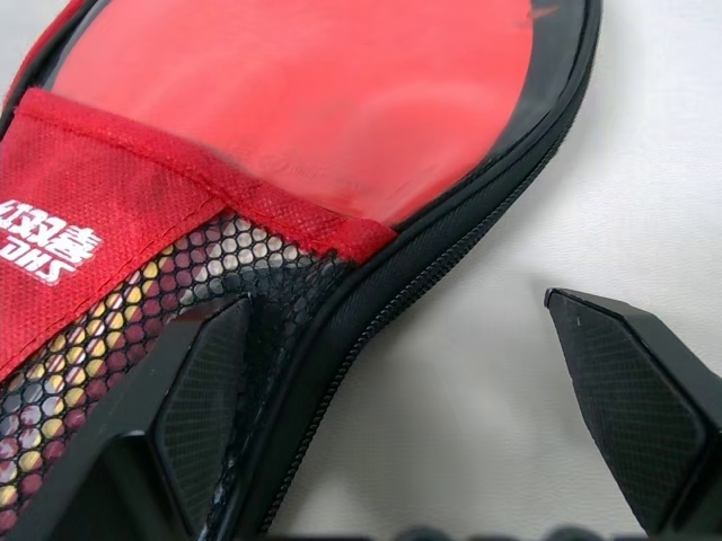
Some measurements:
Input: Depth order question: does the surface at (x=254, y=482) come after the soft black-and-red paddle-shaped case @ (x=282, y=169) going away from the camera? True or false?
Output: False
Input: What distance is the beige worktop @ (x=474, y=373) from the camera at?
Output: 107 millimetres
Input: distance from camera to the surface at (x=345, y=336)?
Output: 93 millimetres
Input: The beige worktop @ (x=474, y=373) and the soft black-and-red paddle-shaped case @ (x=282, y=169): distance?
Output: 70 millimetres
Input: From the camera, how far is the surface at (x=701, y=264)?
Output: 112 millimetres
Input: So how far is the surface at (x=451, y=470) from the surface at (x=87, y=316)?
Output: 91 millimetres
Input: distance from the surface at (x=115, y=244) to the surface at (x=352, y=171)?
Output: 62 millimetres
